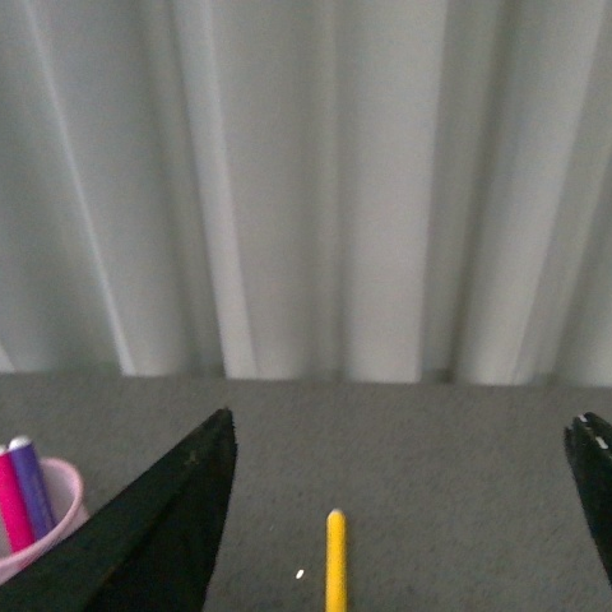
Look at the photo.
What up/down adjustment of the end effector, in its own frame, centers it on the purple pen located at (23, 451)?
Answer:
0.207 m down.
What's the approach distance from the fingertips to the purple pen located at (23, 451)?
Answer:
Approximately 0.194 m.
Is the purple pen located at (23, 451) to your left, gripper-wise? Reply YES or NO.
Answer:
YES.
